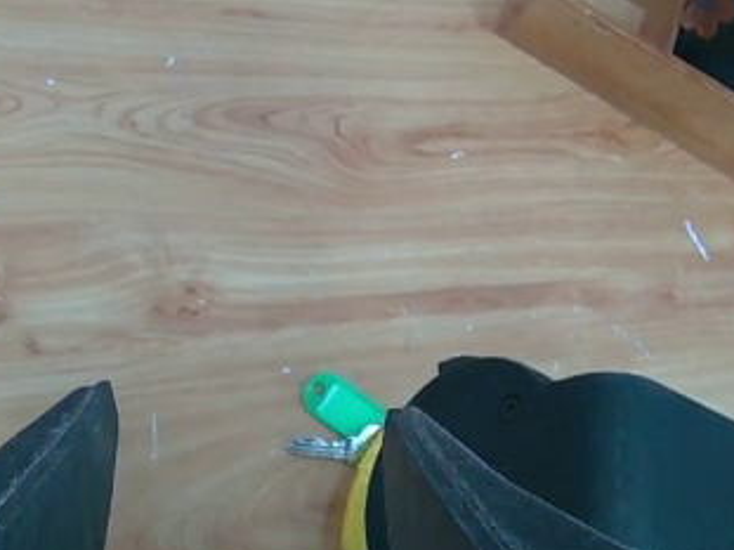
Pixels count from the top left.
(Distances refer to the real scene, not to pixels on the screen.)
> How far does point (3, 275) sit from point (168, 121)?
Approximately 11.9 cm.
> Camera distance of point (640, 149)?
Approximately 58.5 cm.
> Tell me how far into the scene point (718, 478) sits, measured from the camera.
Approximately 18.6 cm.
